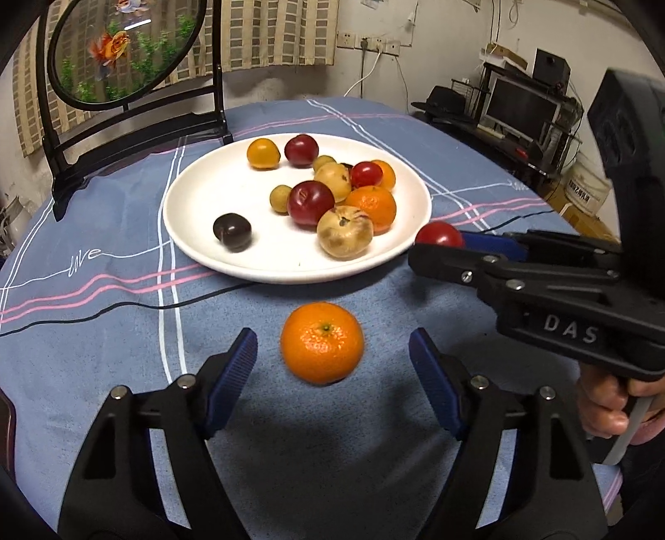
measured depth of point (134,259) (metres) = 0.184
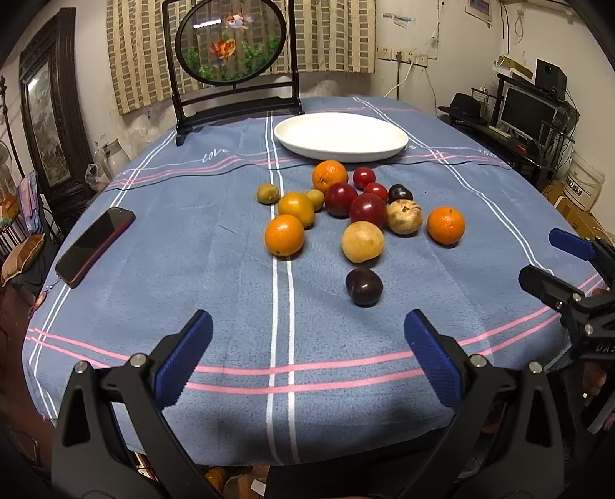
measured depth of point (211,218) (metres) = 0.273
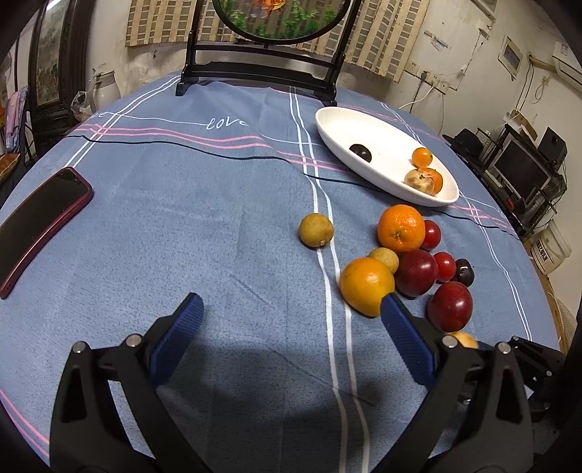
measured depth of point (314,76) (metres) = 0.953
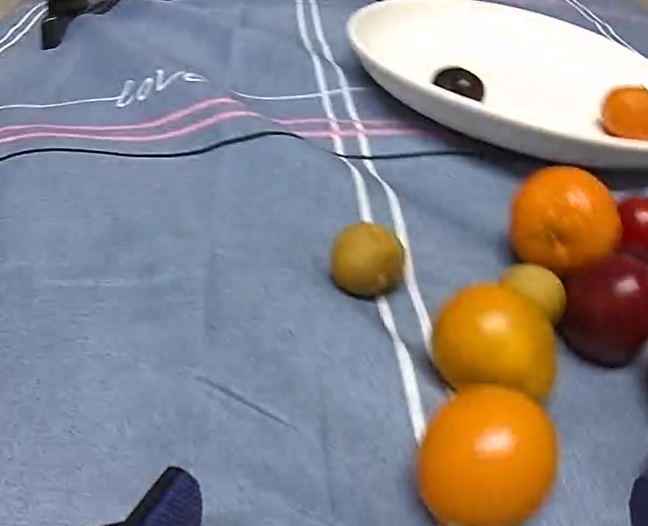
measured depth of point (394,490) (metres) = 0.139
